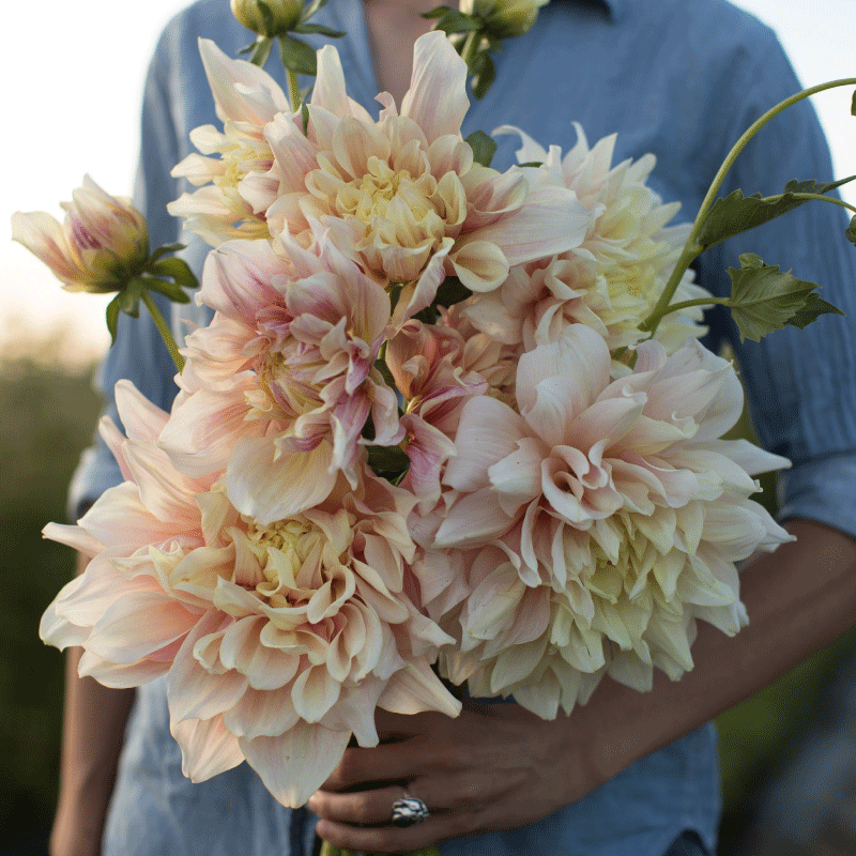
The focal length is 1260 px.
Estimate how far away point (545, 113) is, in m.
0.82
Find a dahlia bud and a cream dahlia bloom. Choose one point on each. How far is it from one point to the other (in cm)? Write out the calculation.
Dahlia bud: at (88, 240), depth: about 57.1 cm
Cream dahlia bloom: at (249, 613), depth: about 52.3 cm
Gap in the image plane: about 18.1 cm
Depth gap = 57.1 - 52.3 = 4.8 cm
Total distance = sqrt(gap in the image plane^2 + depth gap^2) = sqrt(18.1^2 + 4.8^2) = 18.7 cm
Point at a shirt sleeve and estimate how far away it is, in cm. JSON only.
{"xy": [140, 333], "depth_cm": 89.3}
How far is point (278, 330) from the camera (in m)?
0.50
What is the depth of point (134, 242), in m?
0.58
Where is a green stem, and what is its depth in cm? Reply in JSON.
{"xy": [163, 330], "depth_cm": 57.7}
